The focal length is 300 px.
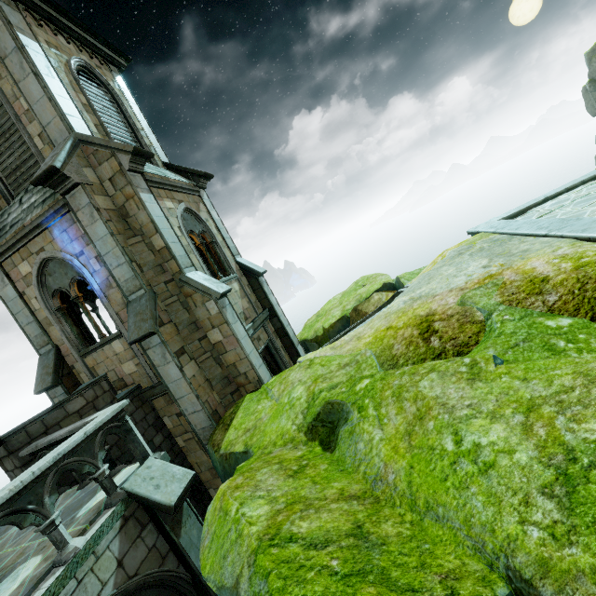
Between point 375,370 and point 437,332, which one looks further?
point 375,370

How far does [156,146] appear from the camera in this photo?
12.8 meters

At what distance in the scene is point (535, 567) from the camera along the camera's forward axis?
6.96 feet

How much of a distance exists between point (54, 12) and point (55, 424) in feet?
42.9

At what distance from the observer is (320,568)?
258cm

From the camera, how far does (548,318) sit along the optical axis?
421 cm

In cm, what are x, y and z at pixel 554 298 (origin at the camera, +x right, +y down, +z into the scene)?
(378, 1, 439)

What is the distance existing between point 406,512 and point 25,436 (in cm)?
780

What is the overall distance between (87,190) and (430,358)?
957cm

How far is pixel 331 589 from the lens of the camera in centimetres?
237

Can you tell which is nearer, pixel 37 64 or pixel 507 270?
pixel 507 270

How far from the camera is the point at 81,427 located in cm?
570

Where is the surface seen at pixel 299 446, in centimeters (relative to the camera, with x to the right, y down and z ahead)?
(3, 269, 539)

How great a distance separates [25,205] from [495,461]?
41.3 ft

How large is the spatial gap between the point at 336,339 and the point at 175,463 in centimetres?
785

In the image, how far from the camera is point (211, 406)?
8.96m

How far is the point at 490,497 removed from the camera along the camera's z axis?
2574 mm

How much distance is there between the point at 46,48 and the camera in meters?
9.22

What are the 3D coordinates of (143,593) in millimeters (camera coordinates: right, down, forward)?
(-2493, 4783, 4820)

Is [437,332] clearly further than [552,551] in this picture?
Yes

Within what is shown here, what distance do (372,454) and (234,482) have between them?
2.23 meters

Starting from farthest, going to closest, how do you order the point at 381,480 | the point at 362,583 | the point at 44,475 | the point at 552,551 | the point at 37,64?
1. the point at 37,64
2. the point at 44,475
3. the point at 381,480
4. the point at 362,583
5. the point at 552,551

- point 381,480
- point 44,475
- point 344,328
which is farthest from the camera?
point 344,328
